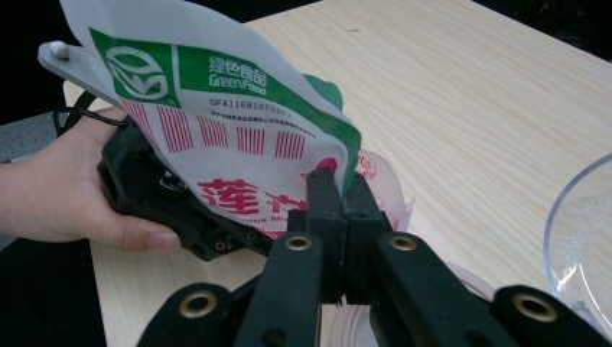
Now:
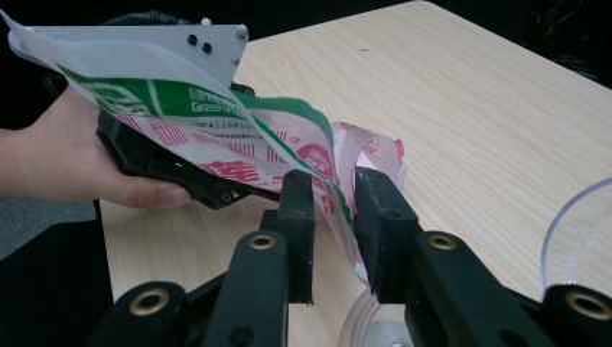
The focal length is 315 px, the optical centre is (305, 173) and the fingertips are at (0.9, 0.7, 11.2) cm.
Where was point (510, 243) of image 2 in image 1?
[509, 224]
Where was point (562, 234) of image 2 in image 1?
[566, 215]
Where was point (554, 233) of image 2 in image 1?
[558, 214]
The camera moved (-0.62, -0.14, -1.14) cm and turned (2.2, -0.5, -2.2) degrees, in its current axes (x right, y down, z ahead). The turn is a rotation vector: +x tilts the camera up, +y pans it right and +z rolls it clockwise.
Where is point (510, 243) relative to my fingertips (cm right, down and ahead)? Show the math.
Same point in image 1: (509, 224)
Lens distortion: small
With the camera's turn undone = (509, 224) rotated by (-2.2, 0.5, 2.2) degrees = (512, 245)
Disparity in x = 512 − 510 = 2 px, too small to triangulate
Depth by eye ≈ 26.0 cm
Right of the camera ≈ 17.1 cm
Down from the camera ≈ 5.9 cm
From the fingertips = (right, down, depth) − fingertips = (17.1, 5.9, 26.0) − (0.9, 0.7, 11.2) = (16.2, 5.2, 14.8) cm
Between the fingers? no
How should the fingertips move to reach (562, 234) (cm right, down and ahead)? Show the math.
Same point in image 1: (566, 215)
Lens distortion: small
With the camera's turn undone = (566, 215) rotated by (-2.2, 0.5, 2.2) degrees = (570, 238)
Disparity in x = 570 − 562 = 8 px, too small to triangulate
Depth by eye ≈ 11.9 cm
Right of the camera = (x − centre x) × depth / focal length = (562 − 305) × 11.9 / 315 = 9.7 cm
Down from the camera = (y − centre y) × depth / focal length = (234 − 173) × 11.9 / 315 = 2.3 cm
From the fingertips = (right, down, depth) − fingertips = (9.7, 2.3, 11.9) − (0.9, 0.7, 11.2) = (8.8, 1.6, 0.7) cm
Between the fingers? no
